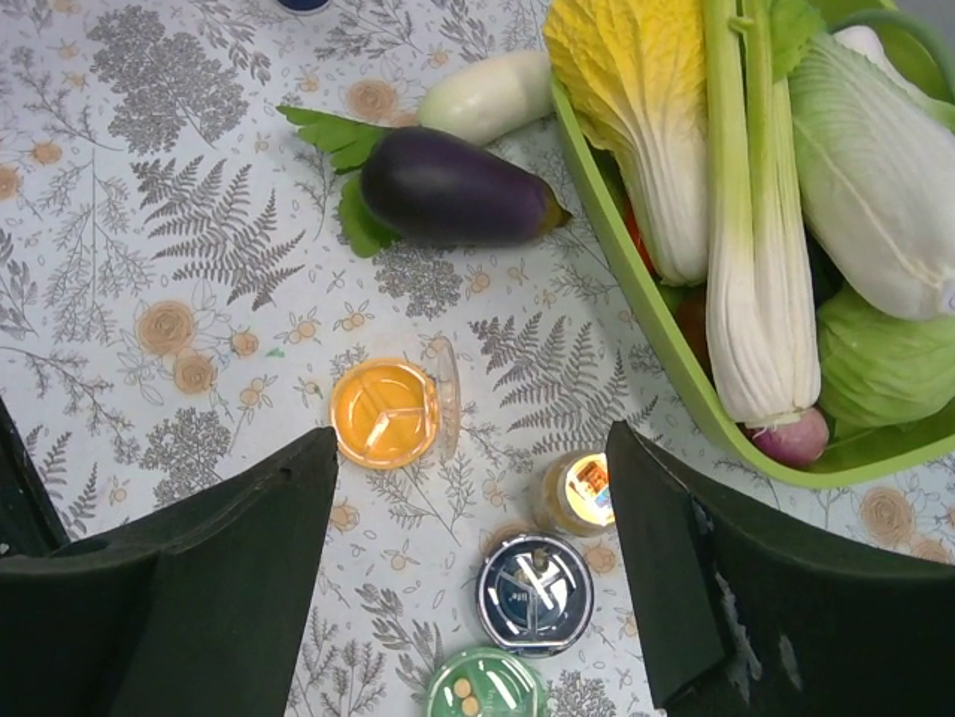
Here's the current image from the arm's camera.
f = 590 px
Input: I'm aiming for the eggplant at (436, 187): left or right from here?
Output: left
Input: the green dish at (884, 451) less than 72 cm from the end effector fingertips
Output: yes
Input: Along the tool's pointing axis, how far past the tip is the eggplant at (436, 187) in cm?
Output: about 25.0 cm
